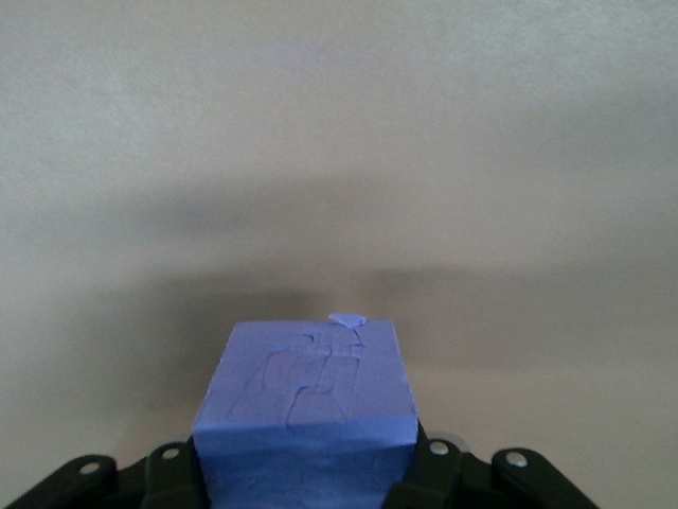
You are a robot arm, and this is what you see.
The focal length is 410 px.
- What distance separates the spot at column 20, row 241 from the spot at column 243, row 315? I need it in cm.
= 15
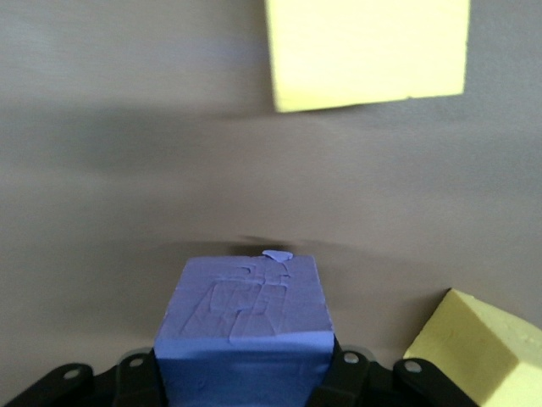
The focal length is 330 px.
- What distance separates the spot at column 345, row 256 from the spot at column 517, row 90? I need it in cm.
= 12
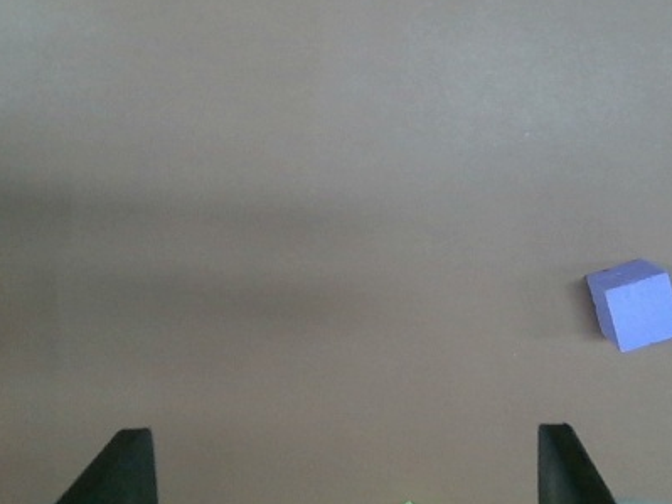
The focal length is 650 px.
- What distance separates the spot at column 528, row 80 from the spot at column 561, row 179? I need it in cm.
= 10
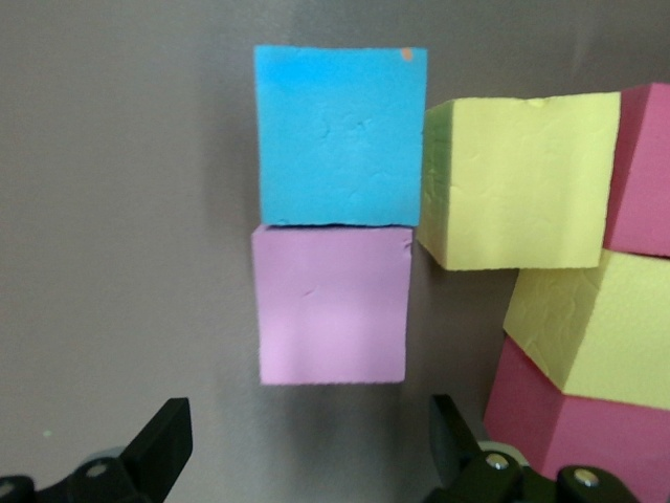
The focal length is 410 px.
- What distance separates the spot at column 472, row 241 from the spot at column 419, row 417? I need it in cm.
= 14
